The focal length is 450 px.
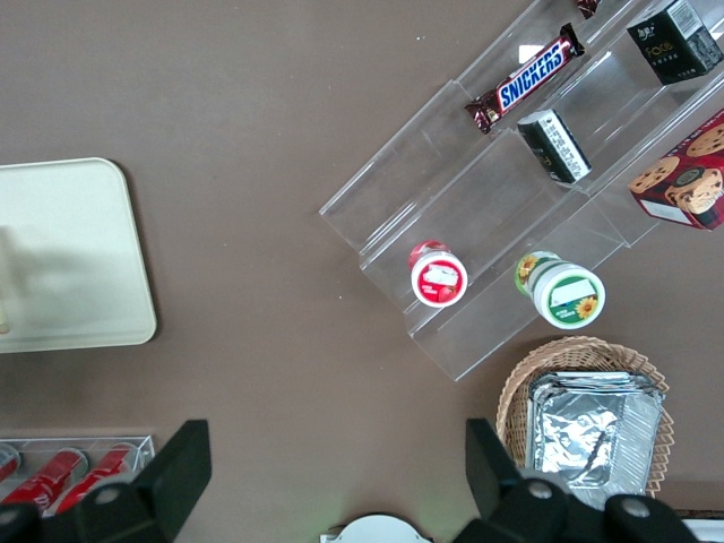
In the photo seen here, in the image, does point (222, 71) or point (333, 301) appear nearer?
point (222, 71)

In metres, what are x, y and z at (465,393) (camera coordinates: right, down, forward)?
(0.141, 0.183, 0.658)

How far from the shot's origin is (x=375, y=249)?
0.586 m

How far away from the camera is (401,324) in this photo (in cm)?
63.1

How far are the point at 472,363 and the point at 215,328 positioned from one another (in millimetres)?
359

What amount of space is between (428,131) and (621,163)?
233 mm

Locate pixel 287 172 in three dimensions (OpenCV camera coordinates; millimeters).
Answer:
(-104, -123, 577)

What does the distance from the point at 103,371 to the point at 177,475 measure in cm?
64.9

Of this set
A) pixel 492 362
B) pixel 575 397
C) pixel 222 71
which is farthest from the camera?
pixel 492 362

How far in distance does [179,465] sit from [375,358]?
53.4 centimetres

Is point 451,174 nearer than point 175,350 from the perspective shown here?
Yes

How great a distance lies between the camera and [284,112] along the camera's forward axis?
1.829 feet

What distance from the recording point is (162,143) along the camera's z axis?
1.877ft

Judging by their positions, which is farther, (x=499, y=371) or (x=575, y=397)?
(x=499, y=371)

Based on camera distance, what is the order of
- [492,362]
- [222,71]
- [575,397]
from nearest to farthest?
[222,71], [575,397], [492,362]

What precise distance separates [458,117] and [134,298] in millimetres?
498

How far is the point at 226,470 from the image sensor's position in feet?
2.306

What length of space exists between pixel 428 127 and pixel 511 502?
514mm

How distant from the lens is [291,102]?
555 mm

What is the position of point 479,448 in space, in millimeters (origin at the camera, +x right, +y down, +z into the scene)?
(30, 49, 121)

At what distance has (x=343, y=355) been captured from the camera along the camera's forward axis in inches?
25.35

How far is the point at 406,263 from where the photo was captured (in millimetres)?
579

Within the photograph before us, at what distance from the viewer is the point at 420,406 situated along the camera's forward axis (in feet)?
2.174
